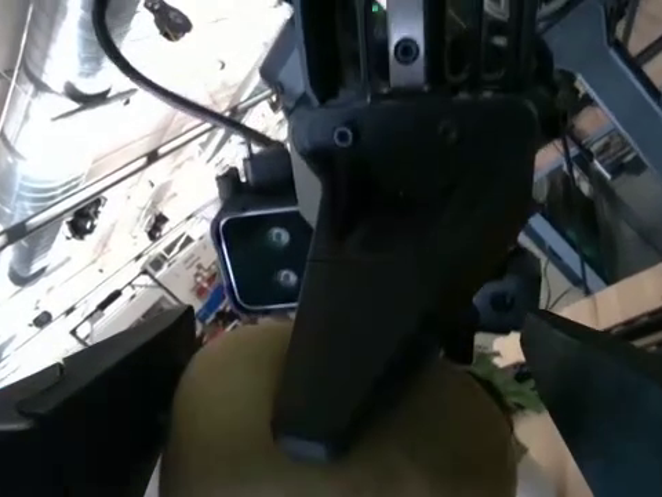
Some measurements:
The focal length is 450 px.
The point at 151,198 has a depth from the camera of 4.3 m.
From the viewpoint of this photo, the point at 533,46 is 0.1 m away.
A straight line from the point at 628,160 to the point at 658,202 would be 0.4 m long.
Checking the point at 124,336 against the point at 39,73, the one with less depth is the point at 124,336.
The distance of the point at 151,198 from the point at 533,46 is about 4.6 m.
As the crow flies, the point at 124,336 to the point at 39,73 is 2.6 m.
